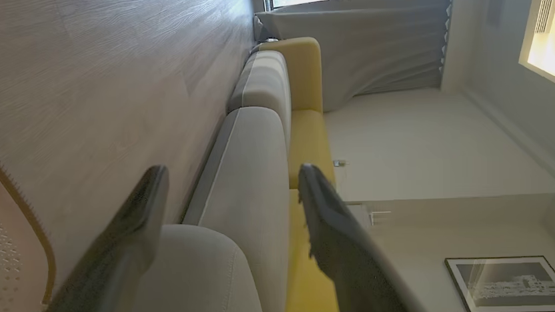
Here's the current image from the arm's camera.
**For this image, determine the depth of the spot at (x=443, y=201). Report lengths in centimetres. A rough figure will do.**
243 centimetres

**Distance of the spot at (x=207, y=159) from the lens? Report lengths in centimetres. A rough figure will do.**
152 centimetres

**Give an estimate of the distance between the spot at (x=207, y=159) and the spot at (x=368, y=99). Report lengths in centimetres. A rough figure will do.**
281 centimetres

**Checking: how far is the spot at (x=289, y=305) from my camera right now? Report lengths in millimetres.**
1422 millimetres

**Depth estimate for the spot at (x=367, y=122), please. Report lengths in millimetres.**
3412 millimetres

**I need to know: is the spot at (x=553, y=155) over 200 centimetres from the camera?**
Yes

